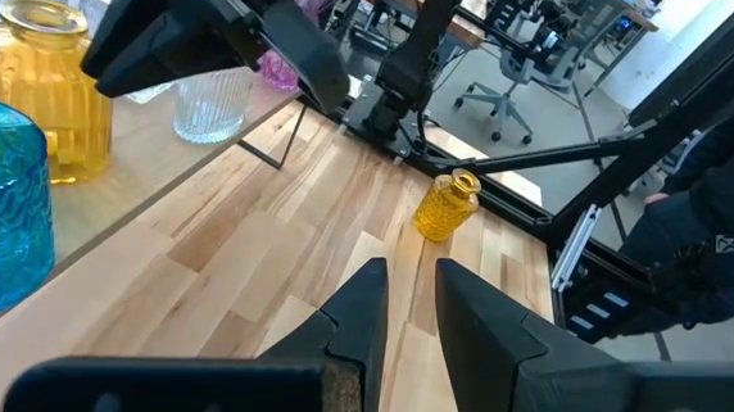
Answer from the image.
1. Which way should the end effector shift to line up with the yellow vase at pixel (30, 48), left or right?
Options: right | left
left
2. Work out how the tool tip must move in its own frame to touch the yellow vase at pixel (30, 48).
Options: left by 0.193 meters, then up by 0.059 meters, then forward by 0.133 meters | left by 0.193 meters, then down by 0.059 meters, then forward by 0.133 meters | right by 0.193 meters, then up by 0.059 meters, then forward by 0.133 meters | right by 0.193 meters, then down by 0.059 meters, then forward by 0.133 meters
left by 0.193 meters, then up by 0.059 meters, then forward by 0.133 meters
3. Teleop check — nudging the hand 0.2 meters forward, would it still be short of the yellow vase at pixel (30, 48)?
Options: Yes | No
No
